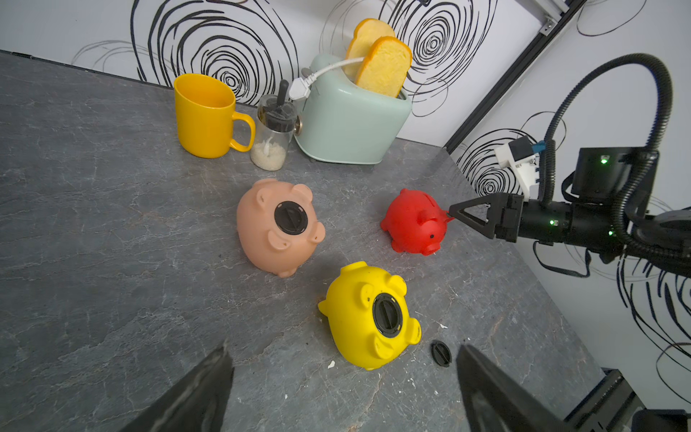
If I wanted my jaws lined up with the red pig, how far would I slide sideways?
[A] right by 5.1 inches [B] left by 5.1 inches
A
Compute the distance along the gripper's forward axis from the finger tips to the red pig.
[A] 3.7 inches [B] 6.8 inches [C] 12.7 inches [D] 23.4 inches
C
